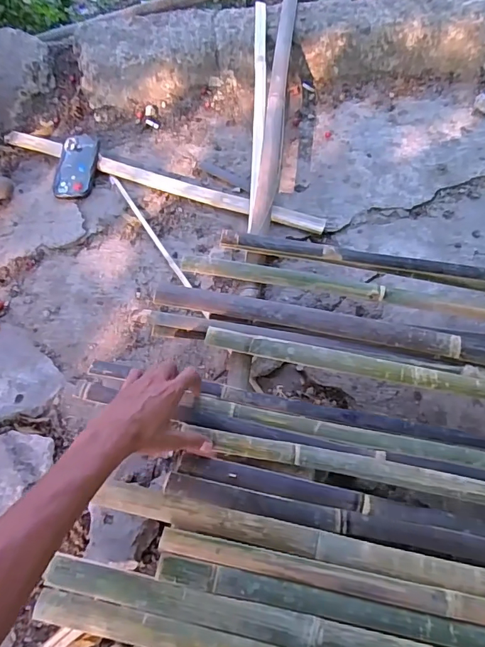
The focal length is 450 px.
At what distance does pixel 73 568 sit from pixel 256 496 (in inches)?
9.12

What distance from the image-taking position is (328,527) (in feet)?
1.800

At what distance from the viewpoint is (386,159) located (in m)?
0.983

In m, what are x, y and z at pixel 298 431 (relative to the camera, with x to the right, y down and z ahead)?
(0.075, 0.144, 0.603)

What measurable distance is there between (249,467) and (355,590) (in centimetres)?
18.5

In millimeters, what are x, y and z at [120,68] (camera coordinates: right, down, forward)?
(-297, -623, 1101)

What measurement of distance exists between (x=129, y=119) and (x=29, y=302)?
544mm

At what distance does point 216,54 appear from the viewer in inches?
43.59

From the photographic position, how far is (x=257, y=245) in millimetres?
742

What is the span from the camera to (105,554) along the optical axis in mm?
577

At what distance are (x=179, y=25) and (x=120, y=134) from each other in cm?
33.5

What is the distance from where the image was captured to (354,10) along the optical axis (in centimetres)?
112.3

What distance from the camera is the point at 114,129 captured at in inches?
42.90

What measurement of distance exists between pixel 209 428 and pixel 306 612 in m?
0.240

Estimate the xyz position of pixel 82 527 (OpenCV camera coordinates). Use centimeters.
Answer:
(-21.5, 27.5, 60.8)

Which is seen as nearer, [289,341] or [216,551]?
[216,551]

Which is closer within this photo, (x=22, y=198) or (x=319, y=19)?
(x=22, y=198)

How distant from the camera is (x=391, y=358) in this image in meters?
0.656

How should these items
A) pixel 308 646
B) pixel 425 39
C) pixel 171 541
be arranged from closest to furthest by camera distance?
1. pixel 308 646
2. pixel 171 541
3. pixel 425 39

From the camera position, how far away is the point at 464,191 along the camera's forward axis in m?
0.932

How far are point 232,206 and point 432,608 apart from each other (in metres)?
0.740

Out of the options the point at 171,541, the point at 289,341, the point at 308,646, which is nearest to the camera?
the point at 308,646

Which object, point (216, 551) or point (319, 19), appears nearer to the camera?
point (216, 551)
